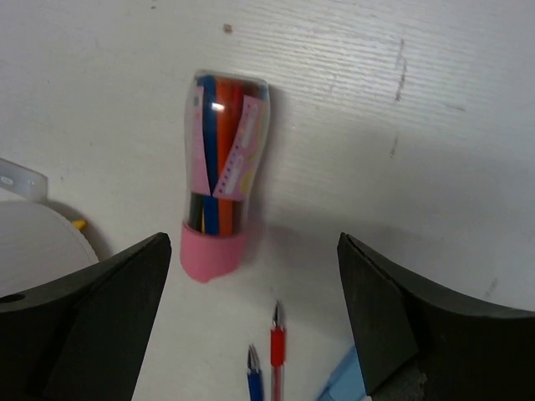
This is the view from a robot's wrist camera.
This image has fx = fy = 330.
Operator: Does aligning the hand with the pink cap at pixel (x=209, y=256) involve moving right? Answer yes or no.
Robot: No.
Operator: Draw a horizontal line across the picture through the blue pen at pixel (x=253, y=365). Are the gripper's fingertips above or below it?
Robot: Above.
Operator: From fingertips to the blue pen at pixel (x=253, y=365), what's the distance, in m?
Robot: About 0.157 m.
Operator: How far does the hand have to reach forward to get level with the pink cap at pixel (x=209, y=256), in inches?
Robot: About 0.9 in.
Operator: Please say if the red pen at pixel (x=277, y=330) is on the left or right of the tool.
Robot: Right.
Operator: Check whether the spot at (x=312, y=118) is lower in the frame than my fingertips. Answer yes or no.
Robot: No.
